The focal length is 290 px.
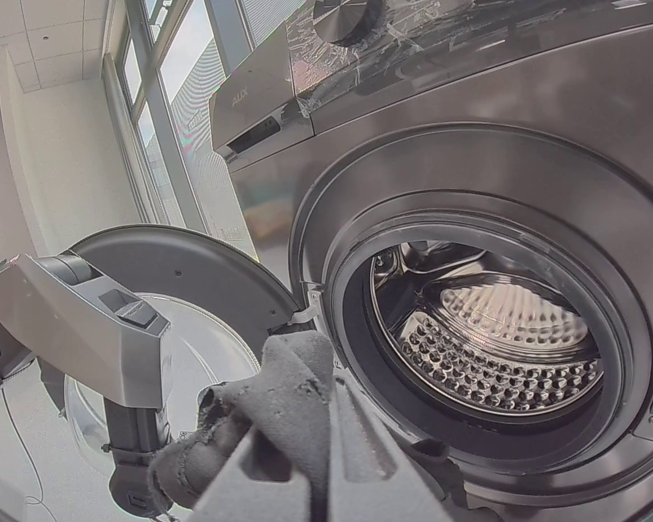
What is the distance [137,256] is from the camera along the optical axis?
0.324 metres

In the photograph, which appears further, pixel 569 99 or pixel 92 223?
pixel 92 223

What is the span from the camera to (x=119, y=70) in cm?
275.8

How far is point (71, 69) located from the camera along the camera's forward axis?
2.447 metres

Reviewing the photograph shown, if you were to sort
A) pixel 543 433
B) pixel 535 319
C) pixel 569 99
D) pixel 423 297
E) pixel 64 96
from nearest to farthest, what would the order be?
pixel 569 99 → pixel 543 433 → pixel 535 319 → pixel 423 297 → pixel 64 96

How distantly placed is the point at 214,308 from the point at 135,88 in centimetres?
367.8

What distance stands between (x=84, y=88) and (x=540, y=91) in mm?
4772

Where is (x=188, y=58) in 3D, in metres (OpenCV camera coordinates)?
(-1.005, -1.441, 1.668)

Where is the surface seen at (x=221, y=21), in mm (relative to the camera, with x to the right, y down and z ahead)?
(-499, -1126, 1057)

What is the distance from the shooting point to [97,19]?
192.8 centimetres

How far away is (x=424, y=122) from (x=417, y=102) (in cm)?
1.4

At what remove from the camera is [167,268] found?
335 millimetres

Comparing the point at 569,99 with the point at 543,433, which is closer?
the point at 569,99

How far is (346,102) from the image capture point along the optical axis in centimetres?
21.5

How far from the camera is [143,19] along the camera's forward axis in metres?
1.874

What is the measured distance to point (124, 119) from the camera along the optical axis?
2990 millimetres

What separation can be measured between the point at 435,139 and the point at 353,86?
0.251 ft
